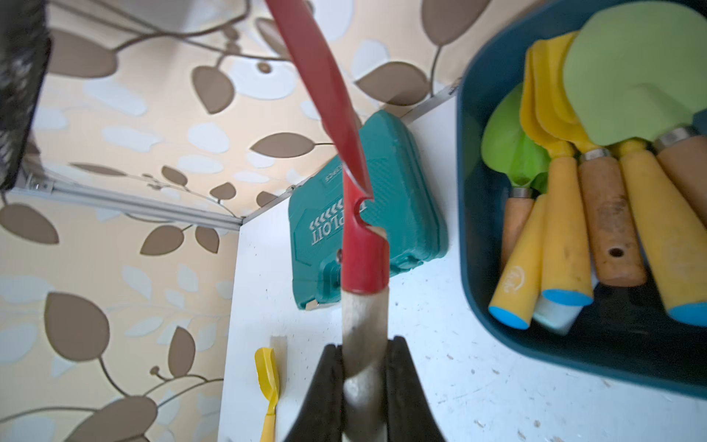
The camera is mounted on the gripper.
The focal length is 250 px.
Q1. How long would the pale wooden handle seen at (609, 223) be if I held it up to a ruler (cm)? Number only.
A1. 8.2

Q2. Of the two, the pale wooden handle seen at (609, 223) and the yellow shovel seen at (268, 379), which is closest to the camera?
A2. pale wooden handle

